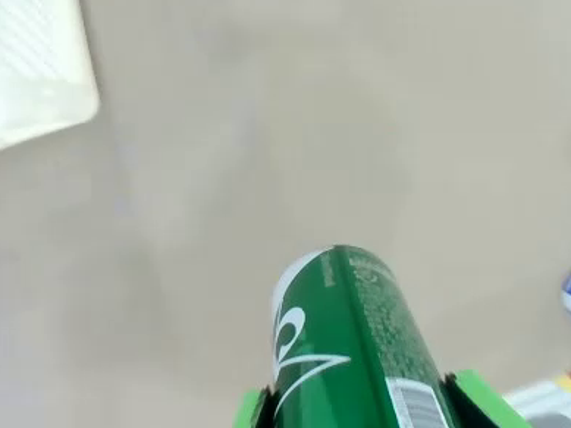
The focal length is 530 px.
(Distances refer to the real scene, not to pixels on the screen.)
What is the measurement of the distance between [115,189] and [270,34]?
0.166 m

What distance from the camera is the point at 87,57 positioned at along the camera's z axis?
1.194 ft

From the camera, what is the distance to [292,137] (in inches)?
15.53

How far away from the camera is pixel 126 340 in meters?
0.427

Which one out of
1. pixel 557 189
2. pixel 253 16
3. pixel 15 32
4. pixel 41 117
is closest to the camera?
pixel 15 32

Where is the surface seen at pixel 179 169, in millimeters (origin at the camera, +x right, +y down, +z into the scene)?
(-80, -34, 396)

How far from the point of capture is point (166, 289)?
1.372 feet

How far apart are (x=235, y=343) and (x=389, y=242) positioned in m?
0.152

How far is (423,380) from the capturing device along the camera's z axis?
134mm

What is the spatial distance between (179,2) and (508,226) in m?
0.320

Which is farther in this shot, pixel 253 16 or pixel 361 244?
pixel 361 244

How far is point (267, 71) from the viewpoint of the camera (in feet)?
1.252

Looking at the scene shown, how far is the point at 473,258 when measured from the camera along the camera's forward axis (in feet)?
1.402

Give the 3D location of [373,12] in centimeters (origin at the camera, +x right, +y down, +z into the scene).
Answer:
(6.4, -15.1, 37.4)

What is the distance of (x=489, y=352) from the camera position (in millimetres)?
451

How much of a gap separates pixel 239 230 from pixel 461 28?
9.22 inches

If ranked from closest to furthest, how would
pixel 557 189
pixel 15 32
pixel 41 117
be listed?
pixel 15 32 → pixel 41 117 → pixel 557 189

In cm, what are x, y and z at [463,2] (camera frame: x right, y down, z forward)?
(13.5, -16.6, 37.4)

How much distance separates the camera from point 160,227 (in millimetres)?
406

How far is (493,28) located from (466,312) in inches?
9.53

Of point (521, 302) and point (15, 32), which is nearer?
point (15, 32)

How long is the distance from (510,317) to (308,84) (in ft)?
0.890

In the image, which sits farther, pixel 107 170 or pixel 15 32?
pixel 107 170
